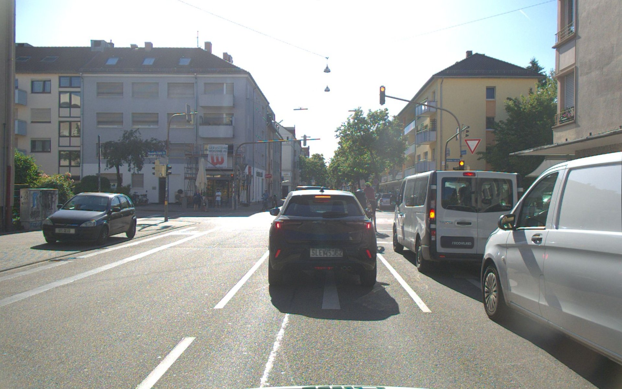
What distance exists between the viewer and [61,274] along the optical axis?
32.7 ft

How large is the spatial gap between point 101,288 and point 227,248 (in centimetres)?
603

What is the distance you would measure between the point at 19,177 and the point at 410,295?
18638mm

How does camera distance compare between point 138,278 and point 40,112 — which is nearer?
point 138,278

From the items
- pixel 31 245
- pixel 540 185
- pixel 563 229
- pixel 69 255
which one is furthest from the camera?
pixel 31 245

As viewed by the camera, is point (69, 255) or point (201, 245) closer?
point (69, 255)

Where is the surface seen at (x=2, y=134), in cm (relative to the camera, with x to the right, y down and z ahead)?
(-1050, -181, 1754)

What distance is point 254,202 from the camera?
2212 inches

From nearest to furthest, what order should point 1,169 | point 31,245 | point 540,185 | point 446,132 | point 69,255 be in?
point 540,185
point 69,255
point 31,245
point 1,169
point 446,132

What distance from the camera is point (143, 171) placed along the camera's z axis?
5084 cm

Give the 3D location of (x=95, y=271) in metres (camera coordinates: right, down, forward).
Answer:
(-4.34, 1.49, 10.29)

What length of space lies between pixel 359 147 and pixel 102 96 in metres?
27.0

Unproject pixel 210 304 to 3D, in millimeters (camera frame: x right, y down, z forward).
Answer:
(-1454, 1479, 7190)

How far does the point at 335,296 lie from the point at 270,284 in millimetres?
1253

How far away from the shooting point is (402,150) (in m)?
59.8

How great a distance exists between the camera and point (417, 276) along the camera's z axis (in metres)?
9.64

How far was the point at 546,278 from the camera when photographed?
203 inches

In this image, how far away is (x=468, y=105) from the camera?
50274mm

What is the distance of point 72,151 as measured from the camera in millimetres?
51076

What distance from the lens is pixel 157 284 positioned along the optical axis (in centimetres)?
871

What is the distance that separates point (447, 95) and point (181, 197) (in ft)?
86.7

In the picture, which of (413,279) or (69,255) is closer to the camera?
(413,279)

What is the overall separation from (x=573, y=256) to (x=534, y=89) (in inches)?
1975
